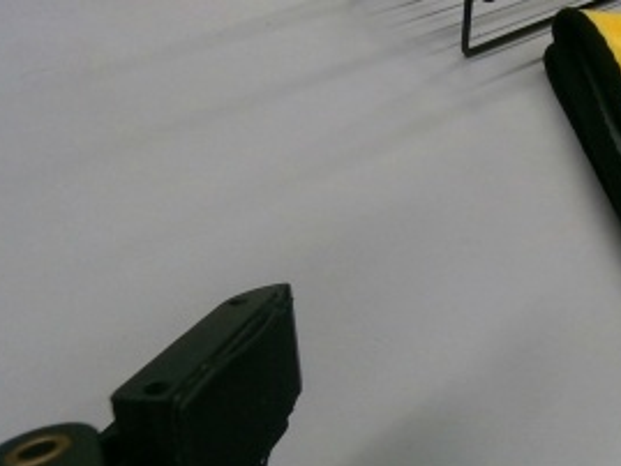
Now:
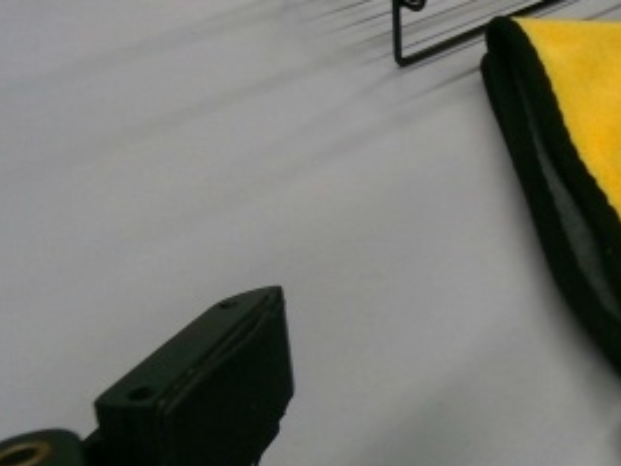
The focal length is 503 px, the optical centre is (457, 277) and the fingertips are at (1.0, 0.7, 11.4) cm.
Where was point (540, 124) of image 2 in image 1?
[611, 106]
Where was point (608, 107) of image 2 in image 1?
out of view
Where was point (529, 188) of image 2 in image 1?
[601, 166]
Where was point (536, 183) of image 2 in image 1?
[612, 159]
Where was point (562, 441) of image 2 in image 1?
out of view
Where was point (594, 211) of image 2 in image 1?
out of view
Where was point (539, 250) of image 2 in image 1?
[613, 222]
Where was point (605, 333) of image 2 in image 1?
out of view
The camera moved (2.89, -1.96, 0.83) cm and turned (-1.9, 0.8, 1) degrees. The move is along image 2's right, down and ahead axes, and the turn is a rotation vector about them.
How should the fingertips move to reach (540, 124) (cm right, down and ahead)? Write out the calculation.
In image 1: (611, 106)
Lens distortion: small
With the camera's turn undone = (611, 106) rotated by (1.9, -0.8, -1) degrees = (602, 85)
Disparity in x = 602 - 540 = 62 px
Pixels from centre = 602 - 457 = 145 px
Depth = (focal length * move right - pixels from centre * move ahead) / disparity = (503 * 2.89 - 145 * 0.83) / 62 = (1453.67 - 120.35) / 62 = 1333.32 / 62 = 21.5 cm
Right of the camera = (x - centre x) * depth / focal length = (540 - 457) * 21.5 / 503 = 3.5 cm
Down from the camera = (y - centre y) * depth / focal length = (124 - 277) * 21.5 / 503 = -6.5 cm
Offset = (right, down, depth) - fingertips = (3.5, -6.5, 21.5) - (1.0, 0.7, 11.4) = (2.5, -7.2, 10.1) cm
If I closed now, would that point be between the fingertips? no
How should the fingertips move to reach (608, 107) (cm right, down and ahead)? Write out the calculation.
In image 1: out of view, so can't triangulate
Estimated depth ~ 21.9 cm
Right of the camera = (x - centre x) * depth / focal length = (608 - 457) * 21.9 / 503 = 6.6 cm
Down from the camera = (y - centre y) * depth / focal length = (107 - 277) * 21.9 / 503 = -7.4 cm
Offset = (right, down, depth) - fingertips = (6.6, -7.4, 21.9) - (1.0, 0.7, 11.4) = (5.6, -8.1, 10.5) cm
If I closed now, would that point be between the fingertips? no
